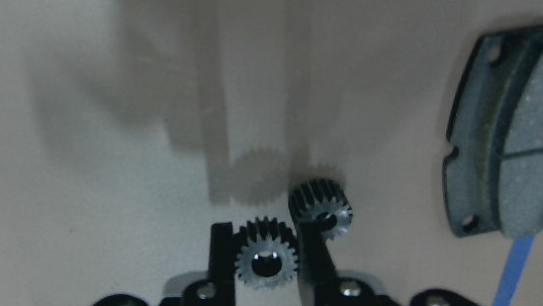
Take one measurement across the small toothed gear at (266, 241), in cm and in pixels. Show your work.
Physical size ~ 2.3 cm
Opposite edges: (266, 217), (266, 287)
Size in the image = 287 - 217 = 70 px
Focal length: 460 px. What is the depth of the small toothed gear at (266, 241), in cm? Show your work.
Distance = focal length * physical size / size in the image = 460 * 2.3 / 70 = 15.1 cm
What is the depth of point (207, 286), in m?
0.114
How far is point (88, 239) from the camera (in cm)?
17.0
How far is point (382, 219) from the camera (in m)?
0.184
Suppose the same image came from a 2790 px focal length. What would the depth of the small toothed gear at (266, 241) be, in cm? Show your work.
Distance = focal length * physical size / size in the image = 2790 * 2.3 / 70 = 91.7 cm
